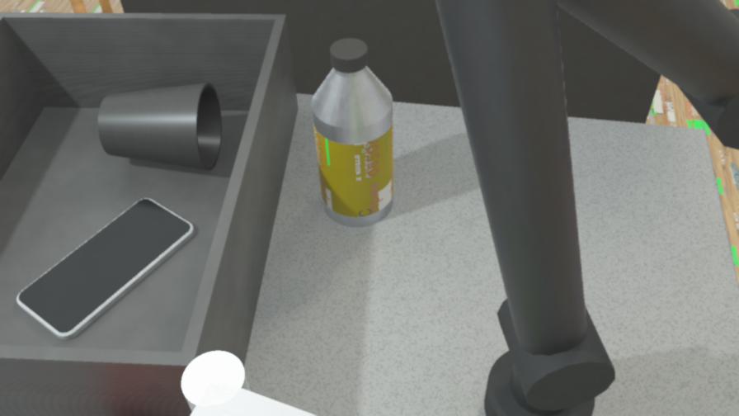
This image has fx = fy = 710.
So is the spot at (159, 217) further from the camera than 50 inches, would you say?
No
How much distance separates the camera from the cup at (163, 125) in inches? Just the number.
26.6
In this image, is the bottle at (354, 139) over 41 inches away from the camera?
No
Need to know the nearer one: the phone at (104, 268) or the spot at (571, 304).
spot at (571, 304)
